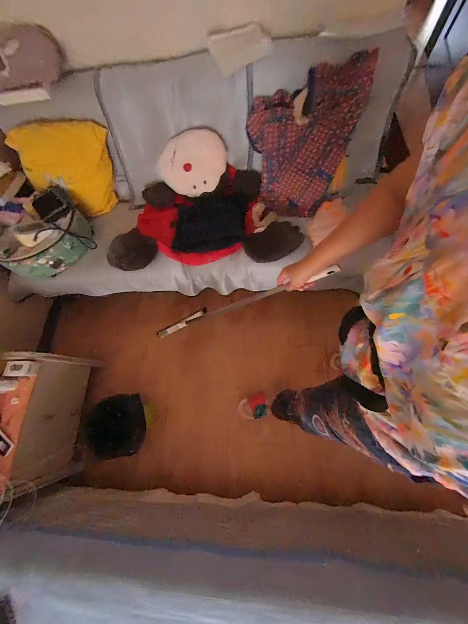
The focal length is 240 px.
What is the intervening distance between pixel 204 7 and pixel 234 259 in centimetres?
105.7

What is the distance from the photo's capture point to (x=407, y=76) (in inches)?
30.51

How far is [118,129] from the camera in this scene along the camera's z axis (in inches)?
41.99

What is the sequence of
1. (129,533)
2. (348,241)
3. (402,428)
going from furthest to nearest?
(129,533) → (348,241) → (402,428)

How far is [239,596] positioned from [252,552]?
11.2 cm

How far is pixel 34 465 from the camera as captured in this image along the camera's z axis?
1.046 metres

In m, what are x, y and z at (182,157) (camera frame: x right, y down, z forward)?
(-0.244, -0.741, 1.042)

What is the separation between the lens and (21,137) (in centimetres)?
100.6

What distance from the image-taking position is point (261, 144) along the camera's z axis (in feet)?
3.076

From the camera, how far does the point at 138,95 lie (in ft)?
3.113

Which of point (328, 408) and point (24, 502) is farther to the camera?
point (24, 502)

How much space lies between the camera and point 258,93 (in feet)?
3.092

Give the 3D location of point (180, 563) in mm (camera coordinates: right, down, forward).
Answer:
(-158, 718, 770)

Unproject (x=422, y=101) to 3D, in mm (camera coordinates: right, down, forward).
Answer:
(738, -838, 850)

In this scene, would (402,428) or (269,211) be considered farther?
(269,211)

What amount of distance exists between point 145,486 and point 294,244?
4.285ft

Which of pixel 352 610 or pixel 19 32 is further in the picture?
pixel 19 32

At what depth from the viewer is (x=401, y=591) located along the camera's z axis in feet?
2.457

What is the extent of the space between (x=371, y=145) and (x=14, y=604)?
1.912 metres

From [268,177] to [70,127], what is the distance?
946 millimetres

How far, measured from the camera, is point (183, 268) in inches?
42.06

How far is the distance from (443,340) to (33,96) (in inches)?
65.45

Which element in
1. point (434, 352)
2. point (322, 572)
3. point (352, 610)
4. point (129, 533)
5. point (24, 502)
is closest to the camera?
point (434, 352)
